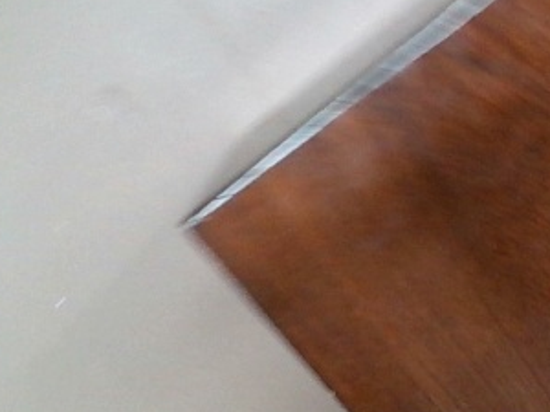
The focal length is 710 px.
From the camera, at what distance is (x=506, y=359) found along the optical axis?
1.119ft

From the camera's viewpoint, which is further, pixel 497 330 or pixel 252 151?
pixel 252 151

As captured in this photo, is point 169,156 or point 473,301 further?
point 169,156

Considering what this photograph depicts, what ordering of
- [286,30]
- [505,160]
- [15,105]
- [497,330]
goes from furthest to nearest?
[15,105] > [286,30] > [497,330] > [505,160]

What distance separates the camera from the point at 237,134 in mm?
534

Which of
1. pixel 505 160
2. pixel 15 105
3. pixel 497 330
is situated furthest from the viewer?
pixel 15 105

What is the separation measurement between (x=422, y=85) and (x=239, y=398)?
369 mm

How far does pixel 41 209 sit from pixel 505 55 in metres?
0.390

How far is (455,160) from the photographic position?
316 millimetres

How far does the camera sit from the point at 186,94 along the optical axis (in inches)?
20.82

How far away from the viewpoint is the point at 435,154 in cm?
31.6

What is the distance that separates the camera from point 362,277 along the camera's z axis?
1.102 feet

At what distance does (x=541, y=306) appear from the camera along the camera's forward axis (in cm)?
33.2

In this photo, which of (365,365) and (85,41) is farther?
(85,41)

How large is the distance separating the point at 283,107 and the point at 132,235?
0.155 m

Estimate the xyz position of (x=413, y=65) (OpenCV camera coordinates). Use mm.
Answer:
(61, -62, 306)

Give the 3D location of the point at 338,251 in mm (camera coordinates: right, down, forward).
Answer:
(30, 21, 333)

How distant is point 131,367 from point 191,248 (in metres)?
0.117

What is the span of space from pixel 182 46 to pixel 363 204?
25.0 cm

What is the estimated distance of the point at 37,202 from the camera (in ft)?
1.846

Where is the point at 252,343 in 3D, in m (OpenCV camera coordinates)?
(-0.017, 0.110, 0.581)

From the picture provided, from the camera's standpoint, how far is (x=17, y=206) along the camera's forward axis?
56.5 cm

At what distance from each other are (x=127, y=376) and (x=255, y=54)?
0.284 metres
